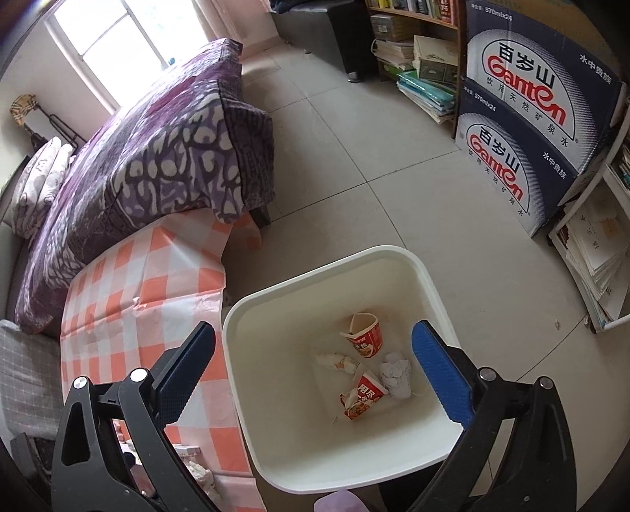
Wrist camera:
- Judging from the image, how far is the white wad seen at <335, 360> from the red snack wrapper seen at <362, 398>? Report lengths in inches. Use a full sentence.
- The white wad seen at <335, 360> and the red snack wrapper seen at <362, 398> are 3.3 in apart.
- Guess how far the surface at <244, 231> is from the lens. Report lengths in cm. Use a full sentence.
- From where the picture was taken, the surface at <244, 231> is about 56.8 cm away.
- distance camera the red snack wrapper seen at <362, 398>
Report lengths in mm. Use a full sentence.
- From where the picture was taken, the red snack wrapper seen at <362, 398> is about 357 mm away.
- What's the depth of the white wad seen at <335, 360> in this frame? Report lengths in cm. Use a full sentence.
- The camera sees the white wad seen at <335, 360> at a depth of 40.3 cm.
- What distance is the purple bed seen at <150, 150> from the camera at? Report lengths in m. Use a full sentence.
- Measured from the camera, the purple bed seen at <150, 150> is 0.344 m away.
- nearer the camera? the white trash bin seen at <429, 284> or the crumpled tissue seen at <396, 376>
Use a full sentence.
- Looking at the white trash bin seen at <429, 284> and the crumpled tissue seen at <396, 376>, what sits nearer the lens is the white trash bin.
